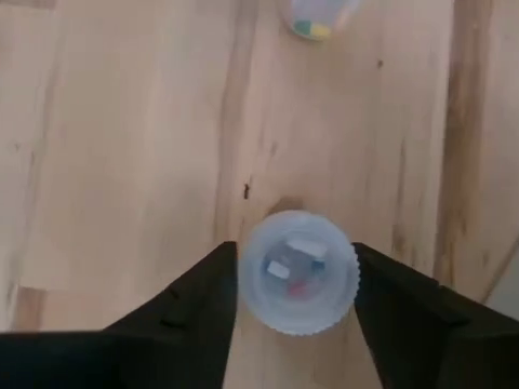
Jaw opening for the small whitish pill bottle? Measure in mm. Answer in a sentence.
I'd estimate 33 millimeters.
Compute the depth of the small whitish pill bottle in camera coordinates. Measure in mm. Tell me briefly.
Approximately 91 millimeters.
